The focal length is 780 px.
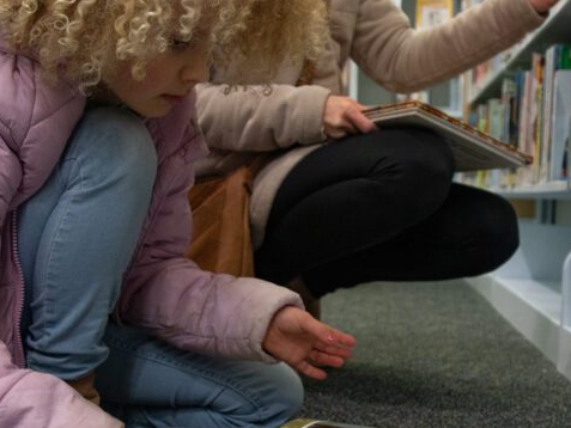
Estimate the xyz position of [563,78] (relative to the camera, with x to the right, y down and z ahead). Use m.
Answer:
(0.56, -0.27, 1.55)

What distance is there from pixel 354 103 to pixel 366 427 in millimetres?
490

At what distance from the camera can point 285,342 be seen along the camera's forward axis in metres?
0.82

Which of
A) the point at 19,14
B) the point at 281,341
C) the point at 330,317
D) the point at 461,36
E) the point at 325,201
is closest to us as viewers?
the point at 19,14

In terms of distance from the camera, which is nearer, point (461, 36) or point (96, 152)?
point (96, 152)

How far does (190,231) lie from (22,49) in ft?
1.07

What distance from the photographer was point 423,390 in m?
1.15

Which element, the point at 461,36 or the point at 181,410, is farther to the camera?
the point at 461,36

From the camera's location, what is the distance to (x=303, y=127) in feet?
3.61

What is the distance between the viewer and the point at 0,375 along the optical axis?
23.3 inches

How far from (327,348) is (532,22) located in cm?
81

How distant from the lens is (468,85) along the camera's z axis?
3.05 m

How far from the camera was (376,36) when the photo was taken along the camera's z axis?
1.41 metres

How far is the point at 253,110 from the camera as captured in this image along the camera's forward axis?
1093mm

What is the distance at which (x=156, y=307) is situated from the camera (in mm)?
885

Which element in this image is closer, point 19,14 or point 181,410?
point 19,14

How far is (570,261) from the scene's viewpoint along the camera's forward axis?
129cm

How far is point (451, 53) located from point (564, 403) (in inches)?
24.8

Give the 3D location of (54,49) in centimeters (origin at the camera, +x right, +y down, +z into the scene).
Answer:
(-19, -13, 66)

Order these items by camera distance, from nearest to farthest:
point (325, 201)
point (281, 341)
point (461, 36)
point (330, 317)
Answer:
point (281, 341) → point (325, 201) → point (461, 36) → point (330, 317)

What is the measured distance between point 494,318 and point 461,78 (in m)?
1.52

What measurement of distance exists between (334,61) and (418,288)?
4.73 ft

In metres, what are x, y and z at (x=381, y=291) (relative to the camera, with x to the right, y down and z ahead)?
(0.31, 0.25, 2.51)
